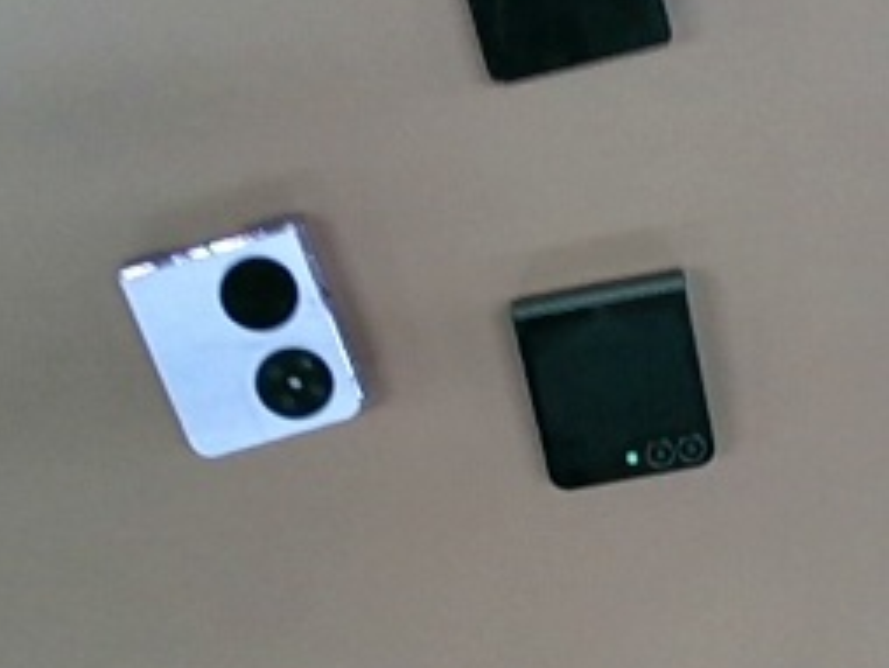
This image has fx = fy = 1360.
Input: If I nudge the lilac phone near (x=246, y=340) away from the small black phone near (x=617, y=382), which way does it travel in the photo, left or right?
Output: left
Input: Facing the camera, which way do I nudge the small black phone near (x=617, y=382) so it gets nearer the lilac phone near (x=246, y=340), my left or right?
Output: right
